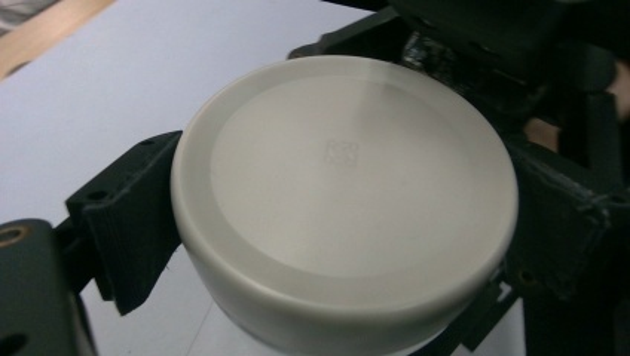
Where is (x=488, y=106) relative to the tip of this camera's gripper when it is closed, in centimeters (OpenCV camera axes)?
(5.5, -2.0, 0.3)

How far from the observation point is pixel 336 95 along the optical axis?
0.090 m

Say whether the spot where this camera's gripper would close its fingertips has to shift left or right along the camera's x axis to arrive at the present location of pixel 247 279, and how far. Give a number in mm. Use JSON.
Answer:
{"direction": "left", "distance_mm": 18}

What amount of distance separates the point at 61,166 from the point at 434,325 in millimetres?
314

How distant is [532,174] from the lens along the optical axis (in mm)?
76

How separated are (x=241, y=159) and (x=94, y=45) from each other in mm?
397

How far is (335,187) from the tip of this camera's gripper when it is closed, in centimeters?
3.4

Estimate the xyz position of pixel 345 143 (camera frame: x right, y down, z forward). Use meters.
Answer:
(0.008, -0.009, 0.082)

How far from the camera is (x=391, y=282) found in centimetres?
6.2

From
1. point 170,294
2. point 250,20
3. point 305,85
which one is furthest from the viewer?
point 250,20

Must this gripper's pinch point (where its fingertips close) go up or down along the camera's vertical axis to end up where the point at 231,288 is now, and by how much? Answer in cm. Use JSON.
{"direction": "down", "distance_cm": 2.6}

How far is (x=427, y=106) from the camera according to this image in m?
0.089

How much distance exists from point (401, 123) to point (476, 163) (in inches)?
0.82

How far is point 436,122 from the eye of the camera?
0.086 meters

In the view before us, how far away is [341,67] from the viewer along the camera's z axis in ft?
0.316

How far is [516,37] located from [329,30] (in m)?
0.365

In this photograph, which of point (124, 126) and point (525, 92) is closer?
point (525, 92)

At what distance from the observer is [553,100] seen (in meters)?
0.111

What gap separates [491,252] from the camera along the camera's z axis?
2.58 inches

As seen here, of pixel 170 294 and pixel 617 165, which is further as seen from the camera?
pixel 170 294

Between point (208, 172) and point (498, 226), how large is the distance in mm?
66

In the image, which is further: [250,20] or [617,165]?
[250,20]

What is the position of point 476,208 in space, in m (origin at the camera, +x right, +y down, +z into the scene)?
(0.036, 0.007, 0.072)

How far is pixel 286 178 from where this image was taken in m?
0.076

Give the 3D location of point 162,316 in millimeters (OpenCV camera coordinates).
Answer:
(-99, 90, 207)

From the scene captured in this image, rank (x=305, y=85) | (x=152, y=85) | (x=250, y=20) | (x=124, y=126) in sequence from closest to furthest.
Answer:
(x=305, y=85) → (x=124, y=126) → (x=152, y=85) → (x=250, y=20)
